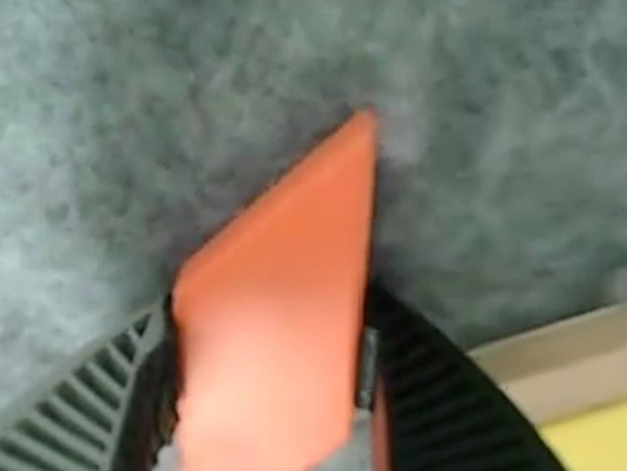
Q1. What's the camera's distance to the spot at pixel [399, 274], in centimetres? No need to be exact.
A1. 11cm.

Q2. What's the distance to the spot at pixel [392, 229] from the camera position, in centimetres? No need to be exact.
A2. 11cm.

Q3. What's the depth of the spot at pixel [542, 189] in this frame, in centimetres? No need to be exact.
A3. 11cm.

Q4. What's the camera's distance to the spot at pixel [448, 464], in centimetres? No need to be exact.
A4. 9cm.

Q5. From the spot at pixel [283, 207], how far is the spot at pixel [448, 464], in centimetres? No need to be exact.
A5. 4cm.

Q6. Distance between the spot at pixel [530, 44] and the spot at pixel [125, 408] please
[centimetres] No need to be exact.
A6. 7cm.

